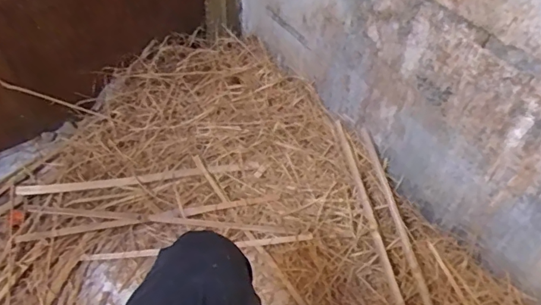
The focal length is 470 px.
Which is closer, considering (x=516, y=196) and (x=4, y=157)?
(x=516, y=196)

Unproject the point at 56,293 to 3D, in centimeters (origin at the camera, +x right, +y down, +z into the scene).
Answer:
(-46.2, 30.5, 101.6)

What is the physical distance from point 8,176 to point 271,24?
79.2cm

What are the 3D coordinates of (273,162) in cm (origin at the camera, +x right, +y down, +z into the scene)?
(0.8, 2.7, 122.4)

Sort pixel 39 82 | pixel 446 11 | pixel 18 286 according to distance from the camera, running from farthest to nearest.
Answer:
pixel 39 82 > pixel 18 286 > pixel 446 11

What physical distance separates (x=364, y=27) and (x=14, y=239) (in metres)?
0.895

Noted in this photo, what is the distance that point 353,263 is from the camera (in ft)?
3.518

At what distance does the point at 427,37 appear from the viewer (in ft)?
2.825

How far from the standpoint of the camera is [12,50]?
1145 mm

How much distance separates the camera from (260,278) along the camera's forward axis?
3.511 feet

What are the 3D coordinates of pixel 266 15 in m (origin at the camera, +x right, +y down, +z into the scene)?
(-0.012, -0.376, 1.291)

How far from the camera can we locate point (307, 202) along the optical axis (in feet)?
3.782

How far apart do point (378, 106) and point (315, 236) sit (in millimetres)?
332

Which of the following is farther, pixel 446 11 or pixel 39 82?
pixel 39 82

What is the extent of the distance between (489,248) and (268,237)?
1.560ft

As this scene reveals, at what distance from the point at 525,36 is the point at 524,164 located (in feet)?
0.727

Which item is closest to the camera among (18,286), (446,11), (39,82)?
(446,11)

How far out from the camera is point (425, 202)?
1.056m

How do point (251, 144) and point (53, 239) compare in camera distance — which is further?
point (251, 144)

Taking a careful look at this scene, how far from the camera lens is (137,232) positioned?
1105 mm

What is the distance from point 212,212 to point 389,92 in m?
0.499

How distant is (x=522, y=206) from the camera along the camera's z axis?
2.793 feet

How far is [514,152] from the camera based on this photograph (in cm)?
81.5
